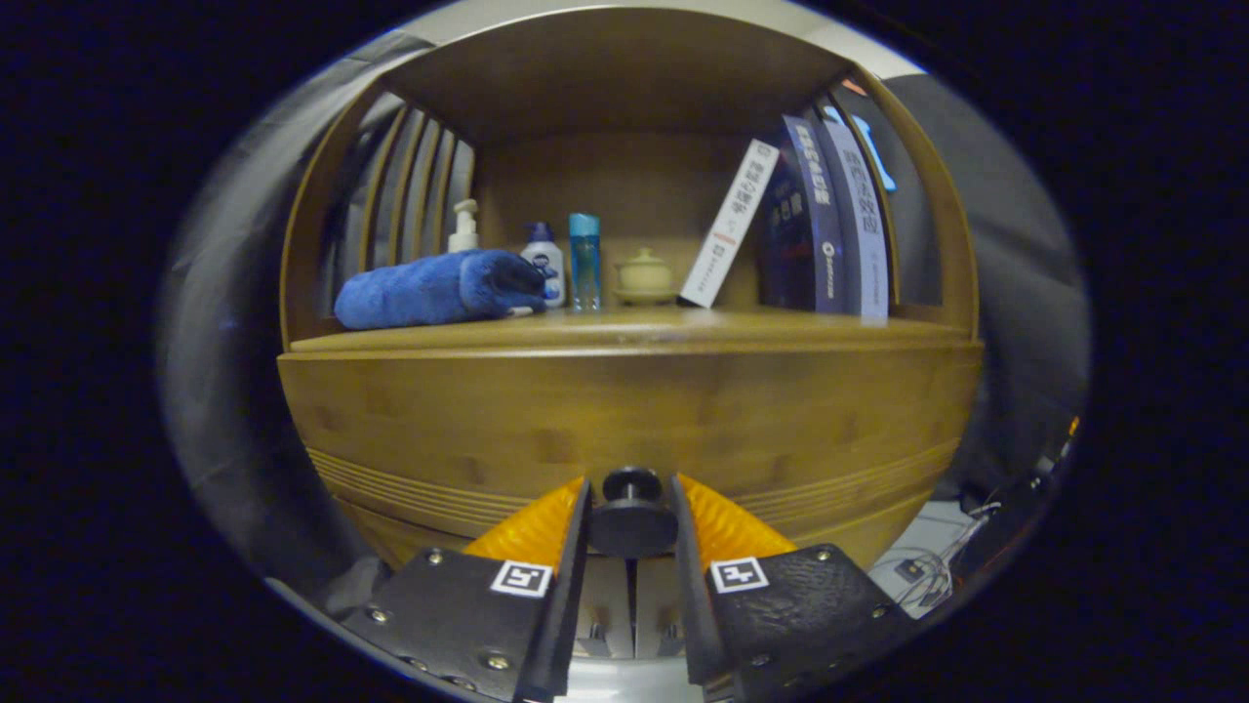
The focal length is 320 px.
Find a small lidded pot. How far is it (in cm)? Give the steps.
Position in the image: (644, 276)
Endpoints: (618, 278), (672, 275)
Size in the image = √((672 − 618)² + (278 − 275)²) = 54 px
Real size ≈ 6.6 cm
Depth = focal length × real size / size in the image = 320 × 6.6 / 54 = 39.1 cm
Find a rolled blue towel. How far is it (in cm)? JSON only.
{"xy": [433, 288], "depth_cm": 18.5}
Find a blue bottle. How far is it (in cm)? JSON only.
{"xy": [584, 262], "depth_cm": 38.2}
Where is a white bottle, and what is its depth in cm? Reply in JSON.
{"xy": [543, 259], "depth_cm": 38.8}
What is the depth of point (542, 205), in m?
0.437
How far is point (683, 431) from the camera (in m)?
0.140
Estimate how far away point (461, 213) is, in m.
0.340
